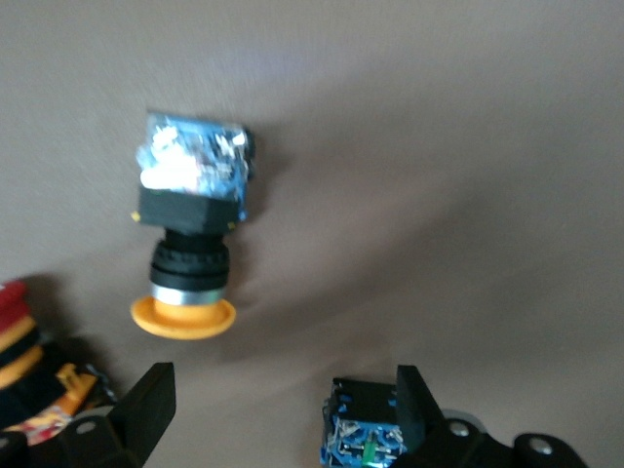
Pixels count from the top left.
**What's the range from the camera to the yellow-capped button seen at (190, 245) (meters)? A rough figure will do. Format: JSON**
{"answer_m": 0.13}

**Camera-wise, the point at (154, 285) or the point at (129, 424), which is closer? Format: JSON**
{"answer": "point at (129, 424)"}

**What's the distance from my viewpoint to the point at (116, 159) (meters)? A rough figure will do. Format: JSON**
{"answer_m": 0.15}

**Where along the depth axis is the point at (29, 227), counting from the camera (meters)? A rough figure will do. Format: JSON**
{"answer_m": 0.15}

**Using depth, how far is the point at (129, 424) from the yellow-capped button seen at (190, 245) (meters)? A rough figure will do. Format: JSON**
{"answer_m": 0.06}

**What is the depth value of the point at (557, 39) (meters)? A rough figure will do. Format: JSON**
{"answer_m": 0.14}

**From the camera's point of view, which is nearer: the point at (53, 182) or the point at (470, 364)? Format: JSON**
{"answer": "point at (53, 182)"}

